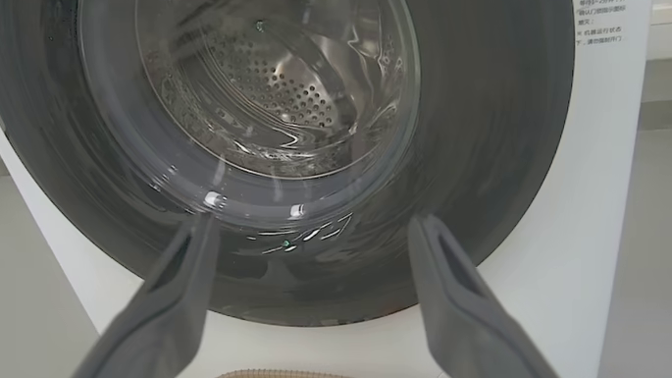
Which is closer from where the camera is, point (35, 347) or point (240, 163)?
point (240, 163)

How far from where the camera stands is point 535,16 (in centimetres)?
26.8

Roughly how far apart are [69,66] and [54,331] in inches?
23.48

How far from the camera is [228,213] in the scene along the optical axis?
1.466ft

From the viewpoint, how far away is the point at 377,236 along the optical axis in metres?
0.398

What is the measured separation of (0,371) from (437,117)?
80.6cm

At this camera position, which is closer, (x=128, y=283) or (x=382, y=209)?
(x=382, y=209)

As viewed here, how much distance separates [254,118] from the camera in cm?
42.9

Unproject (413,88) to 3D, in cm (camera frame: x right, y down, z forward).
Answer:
(5.5, -7.2, 34.3)

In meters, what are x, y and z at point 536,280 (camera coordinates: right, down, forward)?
(0.169, 0.077, 0.426)

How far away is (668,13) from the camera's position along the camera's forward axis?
39.66 inches

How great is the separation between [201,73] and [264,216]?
0.143 metres

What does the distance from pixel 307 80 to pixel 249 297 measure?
0.209 metres

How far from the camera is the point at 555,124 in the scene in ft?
0.987

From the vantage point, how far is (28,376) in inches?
28.38

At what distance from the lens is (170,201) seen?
1.459ft

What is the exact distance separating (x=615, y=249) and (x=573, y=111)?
0.128 metres

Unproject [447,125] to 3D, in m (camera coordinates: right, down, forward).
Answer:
(0.077, -0.044, 0.336)

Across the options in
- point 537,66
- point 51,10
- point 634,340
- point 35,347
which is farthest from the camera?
point 35,347

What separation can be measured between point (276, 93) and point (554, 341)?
1.114ft

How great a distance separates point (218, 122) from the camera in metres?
0.437

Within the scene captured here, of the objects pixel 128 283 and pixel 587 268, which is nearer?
pixel 587 268

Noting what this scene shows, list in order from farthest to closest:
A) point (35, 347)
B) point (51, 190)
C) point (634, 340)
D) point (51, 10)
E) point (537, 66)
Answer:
point (35, 347) → point (634, 340) → point (51, 190) → point (51, 10) → point (537, 66)
